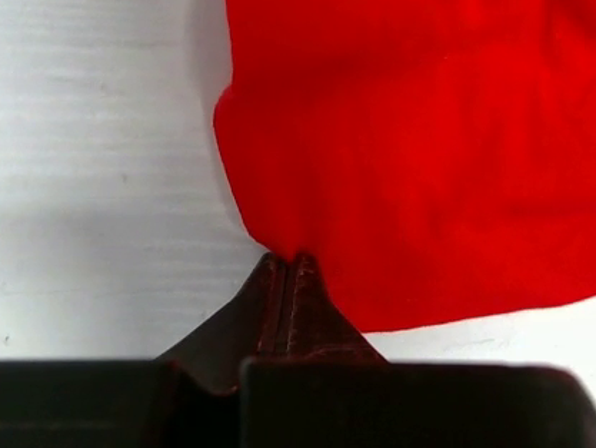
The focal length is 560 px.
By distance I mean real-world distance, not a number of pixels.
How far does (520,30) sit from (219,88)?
0.240 ft

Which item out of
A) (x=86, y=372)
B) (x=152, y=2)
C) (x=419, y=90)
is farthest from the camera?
(x=419, y=90)

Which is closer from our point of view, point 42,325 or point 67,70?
point 67,70

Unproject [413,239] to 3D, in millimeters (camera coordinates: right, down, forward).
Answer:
(32, 4, 153)

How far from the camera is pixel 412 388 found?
34mm

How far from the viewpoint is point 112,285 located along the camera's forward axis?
14.6 cm

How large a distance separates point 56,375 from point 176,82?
97 millimetres

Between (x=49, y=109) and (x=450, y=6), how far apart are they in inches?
3.61

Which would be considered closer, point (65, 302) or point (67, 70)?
point (67, 70)

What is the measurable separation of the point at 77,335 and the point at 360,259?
0.079 metres

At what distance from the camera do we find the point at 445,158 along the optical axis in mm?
143

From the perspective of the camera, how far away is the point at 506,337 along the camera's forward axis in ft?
0.585

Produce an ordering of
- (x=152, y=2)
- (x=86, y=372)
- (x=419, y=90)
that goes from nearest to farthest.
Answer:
(x=86, y=372) → (x=152, y=2) → (x=419, y=90)

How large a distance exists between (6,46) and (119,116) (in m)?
0.026

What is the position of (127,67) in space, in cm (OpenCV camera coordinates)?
(-3.6, -3.3, 11.9)

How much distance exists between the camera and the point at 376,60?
5.09 inches

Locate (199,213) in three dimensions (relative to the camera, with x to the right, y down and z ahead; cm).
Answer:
(-2.4, -0.3, 13.9)

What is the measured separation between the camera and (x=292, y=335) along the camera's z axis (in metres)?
0.091

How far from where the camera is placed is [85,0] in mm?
111

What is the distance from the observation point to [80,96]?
0.395 feet

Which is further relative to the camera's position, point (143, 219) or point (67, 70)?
point (143, 219)

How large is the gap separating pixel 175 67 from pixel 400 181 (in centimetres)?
6.3

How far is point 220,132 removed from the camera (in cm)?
13.0
